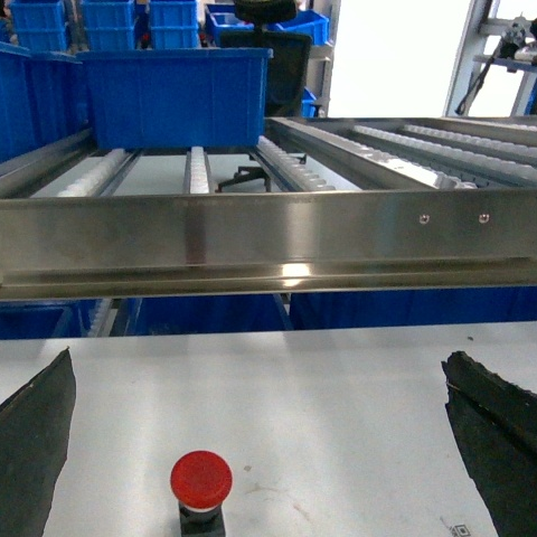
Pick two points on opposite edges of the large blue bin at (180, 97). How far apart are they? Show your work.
True size: about 32.5 cm
Edge pixels: (90, 100), (264, 96)
Size in pixels = sqrt((264 - 90)^2 + (100 - 96)^2) = 174 px
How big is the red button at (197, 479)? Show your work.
True size: about 3.8 cm
Edge pixels: (170, 479), (232, 479)
Size in pixels = 232 - 170 = 62 px
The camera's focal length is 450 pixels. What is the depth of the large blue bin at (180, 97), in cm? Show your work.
Depth = focal length * true size / size in pixels = 450 * 32.5 / 174 = 84.1 cm
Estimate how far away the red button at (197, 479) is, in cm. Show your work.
Depth = focal length * true size / size in pixels = 450 * 3.8 / 62 = 27.6 cm
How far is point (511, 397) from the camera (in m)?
0.08
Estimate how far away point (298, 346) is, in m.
0.49
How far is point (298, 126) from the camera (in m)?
1.03
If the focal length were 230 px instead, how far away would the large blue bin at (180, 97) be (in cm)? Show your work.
Depth = focal length * true size / size in pixels = 230 * 32.5 / 174 = 43.0 cm
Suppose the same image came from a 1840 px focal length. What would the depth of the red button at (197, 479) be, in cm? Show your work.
Depth = focal length * true size / size in pixels = 1840 * 3.8 / 62 = 112.8 cm
